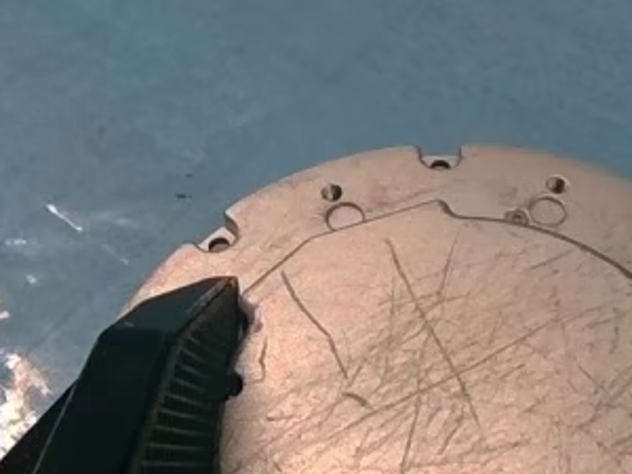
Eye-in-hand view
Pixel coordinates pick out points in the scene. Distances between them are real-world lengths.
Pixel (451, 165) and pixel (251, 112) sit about 3 inches from each other.
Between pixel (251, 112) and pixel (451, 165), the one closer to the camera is pixel (451, 165).
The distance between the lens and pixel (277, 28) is 8 inches.
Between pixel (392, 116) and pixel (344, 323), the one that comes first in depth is pixel (344, 323).
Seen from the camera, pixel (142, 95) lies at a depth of 7 inches.
